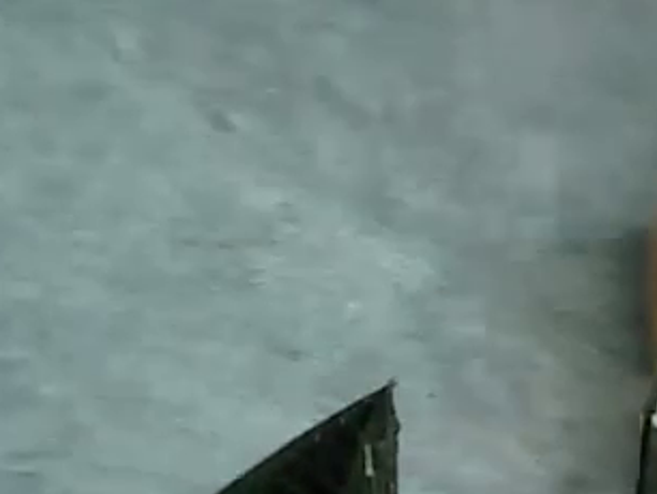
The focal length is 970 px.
Quick one: depth of point (252, 275) (inches)? Round it. 8
For this image, determine the depth of point (13, 482). [inches] Round it. 9
what is distance between point (443, 396) and point (13, 482)
[inches] Round it. 4
Tell me the distance from the viewpoint to point (202, 308). [inches] Round it. 8
Quick one: depth of point (67, 346) (inches)? Round it. 8
I'd like to know the distance between point (606, 454) and point (252, 275). [inches] Round it. 3
How distant is point (67, 346) from point (202, 308) (inches)? Round it. 1
Tell me the distance from the viewpoint to point (443, 396). [inches] Round it. 8
